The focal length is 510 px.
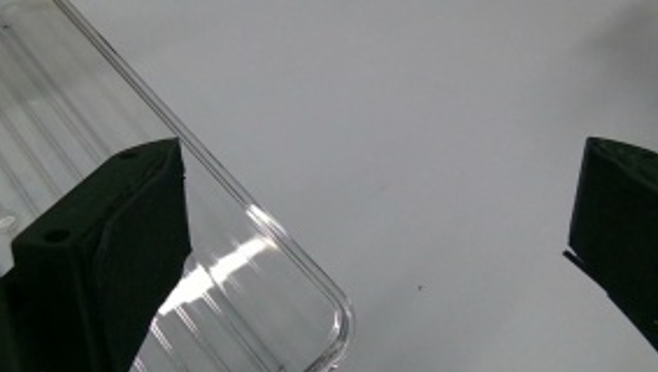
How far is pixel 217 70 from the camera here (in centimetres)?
25.7

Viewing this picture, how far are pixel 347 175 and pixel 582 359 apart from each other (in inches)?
4.74

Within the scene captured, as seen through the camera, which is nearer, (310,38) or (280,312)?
(280,312)

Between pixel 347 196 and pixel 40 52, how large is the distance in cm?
16.6

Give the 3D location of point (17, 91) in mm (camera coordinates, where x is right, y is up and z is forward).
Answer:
(-141, 43, 232)

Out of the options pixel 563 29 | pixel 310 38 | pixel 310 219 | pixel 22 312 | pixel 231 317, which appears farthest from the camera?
pixel 563 29

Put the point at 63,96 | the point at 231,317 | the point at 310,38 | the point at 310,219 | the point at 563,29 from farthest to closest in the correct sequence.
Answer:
the point at 563,29, the point at 310,38, the point at 63,96, the point at 310,219, the point at 231,317

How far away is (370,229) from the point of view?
0.215 metres

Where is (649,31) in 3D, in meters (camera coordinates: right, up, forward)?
(0.221, 0.106, 0.334)

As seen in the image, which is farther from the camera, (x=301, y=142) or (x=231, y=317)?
(x=301, y=142)

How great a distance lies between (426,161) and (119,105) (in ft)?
0.479

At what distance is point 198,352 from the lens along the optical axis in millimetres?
177

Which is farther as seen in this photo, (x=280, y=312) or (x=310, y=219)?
(x=310, y=219)

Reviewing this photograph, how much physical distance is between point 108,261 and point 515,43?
0.292m

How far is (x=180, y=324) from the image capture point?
18.2 cm

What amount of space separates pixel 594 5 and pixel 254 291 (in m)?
0.312

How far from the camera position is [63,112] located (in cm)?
22.9

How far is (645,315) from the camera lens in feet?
0.269

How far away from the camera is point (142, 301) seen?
0.084 m

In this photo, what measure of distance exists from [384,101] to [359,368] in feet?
0.446

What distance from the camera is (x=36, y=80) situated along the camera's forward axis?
237 mm

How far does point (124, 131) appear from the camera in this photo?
228 millimetres

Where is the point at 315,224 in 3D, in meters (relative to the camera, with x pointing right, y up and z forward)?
(-0.006, -0.016, 0.213)
